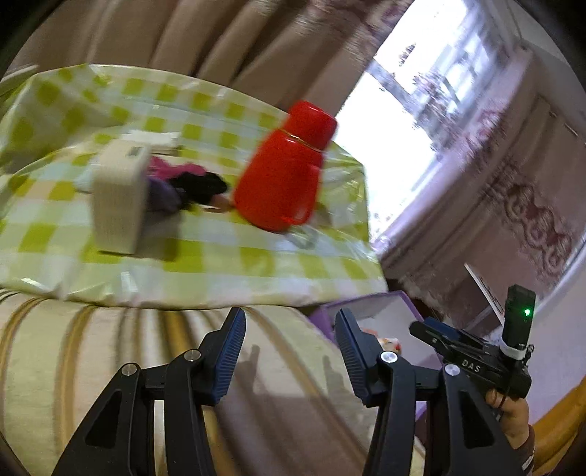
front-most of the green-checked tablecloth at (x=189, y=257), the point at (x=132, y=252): point at (x=132, y=252)
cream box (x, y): (x=119, y=197)
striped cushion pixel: (x=110, y=348)
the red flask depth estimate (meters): 0.340
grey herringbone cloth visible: no
